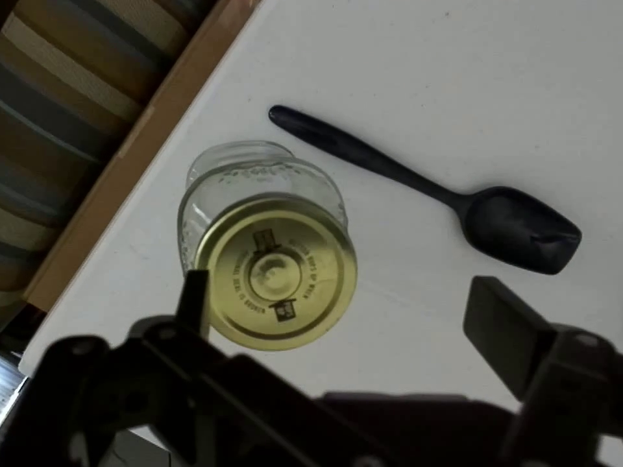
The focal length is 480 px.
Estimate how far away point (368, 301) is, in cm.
39.0
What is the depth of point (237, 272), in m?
0.182
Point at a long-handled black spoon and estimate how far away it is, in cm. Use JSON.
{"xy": [440, 193], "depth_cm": 36.2}
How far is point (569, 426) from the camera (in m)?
0.080
